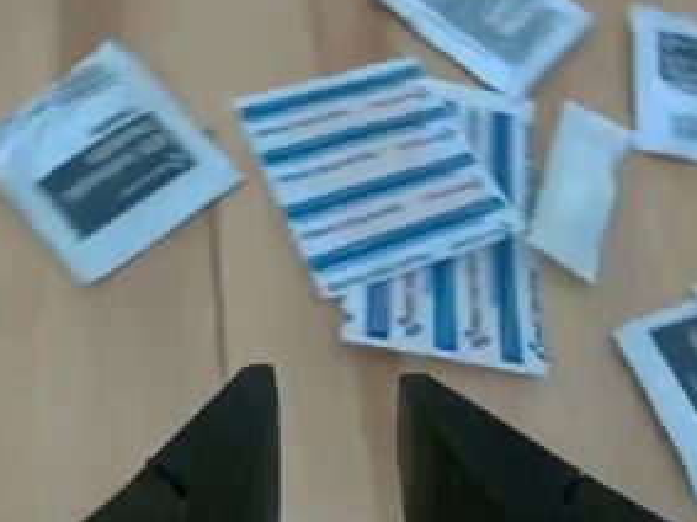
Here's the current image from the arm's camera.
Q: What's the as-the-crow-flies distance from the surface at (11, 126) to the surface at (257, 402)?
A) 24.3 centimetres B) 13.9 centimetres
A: B
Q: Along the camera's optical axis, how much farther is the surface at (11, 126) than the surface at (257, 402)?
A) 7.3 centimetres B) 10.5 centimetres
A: B
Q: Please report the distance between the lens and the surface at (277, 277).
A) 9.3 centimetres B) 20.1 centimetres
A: B
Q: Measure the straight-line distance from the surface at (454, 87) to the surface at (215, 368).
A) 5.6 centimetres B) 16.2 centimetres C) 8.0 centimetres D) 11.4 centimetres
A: D
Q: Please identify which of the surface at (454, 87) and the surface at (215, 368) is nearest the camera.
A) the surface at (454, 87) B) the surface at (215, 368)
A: B
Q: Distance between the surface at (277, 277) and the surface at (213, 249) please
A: 1.8 centimetres
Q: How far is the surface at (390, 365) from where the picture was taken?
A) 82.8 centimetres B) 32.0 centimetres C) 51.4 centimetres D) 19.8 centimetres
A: D
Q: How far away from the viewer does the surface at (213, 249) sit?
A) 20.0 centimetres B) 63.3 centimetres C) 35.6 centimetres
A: A
